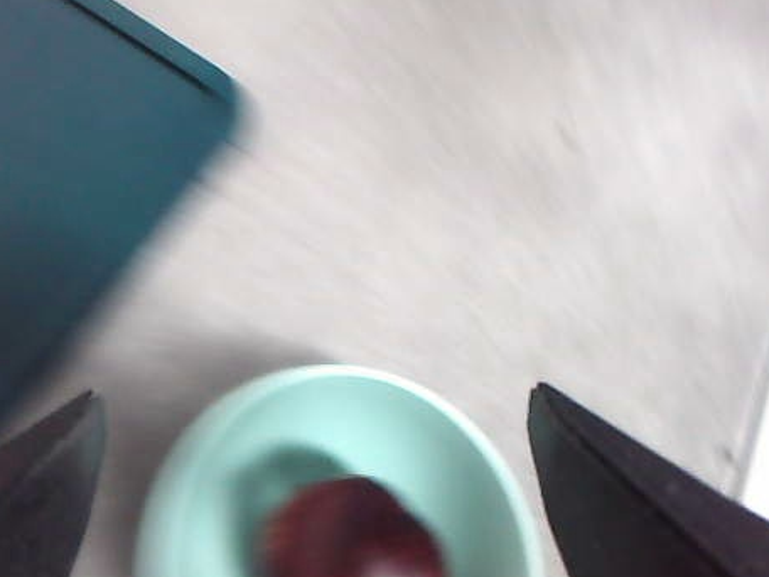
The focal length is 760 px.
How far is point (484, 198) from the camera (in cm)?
36.6
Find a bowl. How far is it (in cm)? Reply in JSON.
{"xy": [208, 496], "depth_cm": 28.4}
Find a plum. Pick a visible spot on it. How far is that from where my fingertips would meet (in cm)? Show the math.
Where the fingertips would meet: pixel (325, 409), depth ~ 12.3 cm
Plum: pixel (356, 555), depth ~ 23.4 cm
Forward = object depth - fingertip depth = 23.4 - 12.3 = 11.1 cm
Right of the fingertips ~ 1.0 cm
Down from the fingertips ~ 7.1 cm
Straight-line distance = sqrt(forward**2 + right**2 + down**2) = sqrt(11.1**2 + 1.0**2 + 7.1**2) = 13.2 cm
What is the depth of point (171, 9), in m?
0.381
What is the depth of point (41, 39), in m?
0.356
